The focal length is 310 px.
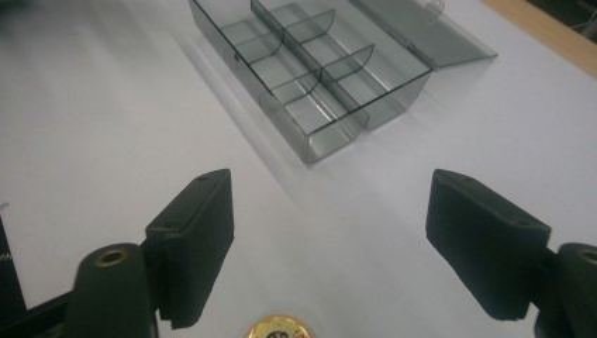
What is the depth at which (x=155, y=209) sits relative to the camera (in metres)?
0.209

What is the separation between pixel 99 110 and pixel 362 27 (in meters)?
0.234

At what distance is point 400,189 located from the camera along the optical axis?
23.2 cm

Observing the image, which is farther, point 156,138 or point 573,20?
point 573,20

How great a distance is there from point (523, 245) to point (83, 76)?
0.320 m

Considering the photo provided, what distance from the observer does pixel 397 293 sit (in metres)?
0.194

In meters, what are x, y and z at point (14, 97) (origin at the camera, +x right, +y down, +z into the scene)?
(-0.228, -0.057, 0.244)

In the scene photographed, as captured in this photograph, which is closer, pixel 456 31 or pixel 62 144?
pixel 62 144

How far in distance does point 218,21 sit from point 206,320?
276 millimetres

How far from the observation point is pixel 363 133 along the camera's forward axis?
0.838 feet

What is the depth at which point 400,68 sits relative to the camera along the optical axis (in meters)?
0.262

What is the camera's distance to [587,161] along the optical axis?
261 mm

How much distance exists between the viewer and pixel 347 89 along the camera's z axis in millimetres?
276

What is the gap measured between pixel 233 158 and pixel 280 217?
6.0 cm

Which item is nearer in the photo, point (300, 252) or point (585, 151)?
point (300, 252)

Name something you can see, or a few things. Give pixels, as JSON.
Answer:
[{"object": "small gold round disc", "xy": [279, 328]}, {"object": "open clear grey compartment box", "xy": [310, 64]}]

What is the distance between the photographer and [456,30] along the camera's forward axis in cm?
33.5

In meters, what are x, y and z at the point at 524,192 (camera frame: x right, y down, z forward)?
(0.179, 0.018, 0.240)
